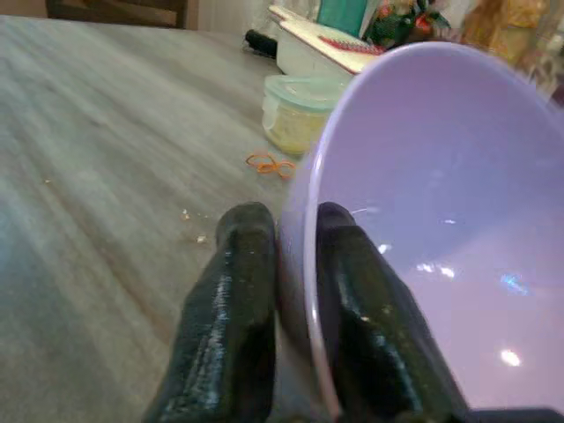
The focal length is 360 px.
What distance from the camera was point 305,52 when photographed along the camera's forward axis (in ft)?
1.43

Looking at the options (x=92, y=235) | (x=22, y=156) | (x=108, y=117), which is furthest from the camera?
(x=108, y=117)

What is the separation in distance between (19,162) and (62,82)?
133 millimetres

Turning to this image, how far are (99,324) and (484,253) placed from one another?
162 mm

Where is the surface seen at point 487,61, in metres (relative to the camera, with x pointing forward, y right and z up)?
(0.119, 0.070, 0.049)

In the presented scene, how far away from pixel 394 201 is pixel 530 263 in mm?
68

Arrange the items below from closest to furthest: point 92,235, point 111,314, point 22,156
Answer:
point 111,314
point 92,235
point 22,156

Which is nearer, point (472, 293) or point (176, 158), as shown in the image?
point (472, 293)

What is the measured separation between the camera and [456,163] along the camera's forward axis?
0.487 feet

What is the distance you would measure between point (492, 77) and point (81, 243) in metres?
0.18

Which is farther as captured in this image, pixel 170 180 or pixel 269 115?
pixel 269 115

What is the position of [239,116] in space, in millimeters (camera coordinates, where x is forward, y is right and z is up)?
(319, -37, 81)

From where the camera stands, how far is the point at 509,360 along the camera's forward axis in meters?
0.14

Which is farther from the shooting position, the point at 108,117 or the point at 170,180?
the point at 108,117

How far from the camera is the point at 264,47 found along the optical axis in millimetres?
542

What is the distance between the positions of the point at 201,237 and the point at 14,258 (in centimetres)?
7.9

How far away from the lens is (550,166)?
5.76 inches

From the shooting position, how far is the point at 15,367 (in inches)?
4.59

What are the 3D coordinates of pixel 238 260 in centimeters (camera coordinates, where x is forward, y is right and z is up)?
(6.5, -0.8, -1.0)

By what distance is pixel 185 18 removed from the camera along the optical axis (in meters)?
1.06

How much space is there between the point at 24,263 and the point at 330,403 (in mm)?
146

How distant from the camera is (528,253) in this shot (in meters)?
0.15

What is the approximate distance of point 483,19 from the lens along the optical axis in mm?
500
